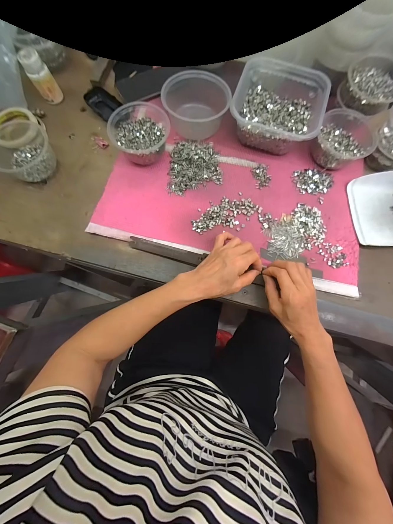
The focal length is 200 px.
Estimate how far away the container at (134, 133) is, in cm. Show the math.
Opposite edges: (139, 101), (139, 165)
True size ≈ 13.2 cm
Size in pixels = 165 - 101 = 64 px
Distance from the camera = focal length * true size / size in pixels = 200 * 13.2 / 64 = 41.2 cm
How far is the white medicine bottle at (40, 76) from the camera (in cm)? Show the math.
Opposite edges: (22, 49), (59, 103)
True size ≈ 14.6 cm
Size in pixels = sqrt((59 - 22)^2 + (103 - 49)^2) = 65 px
Distance from the camera = focal length * true size / size in pixels = 200 * 14.6 / 65 = 44.9 cm
